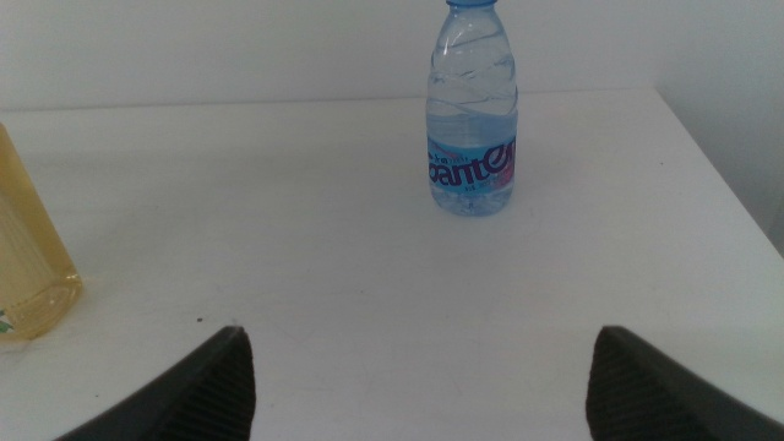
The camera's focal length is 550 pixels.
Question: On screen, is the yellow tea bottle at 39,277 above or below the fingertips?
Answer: above

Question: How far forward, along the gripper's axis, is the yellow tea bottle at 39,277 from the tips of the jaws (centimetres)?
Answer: 20.8 cm

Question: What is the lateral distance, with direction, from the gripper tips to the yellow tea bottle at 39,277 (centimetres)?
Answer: left: 22.4 cm

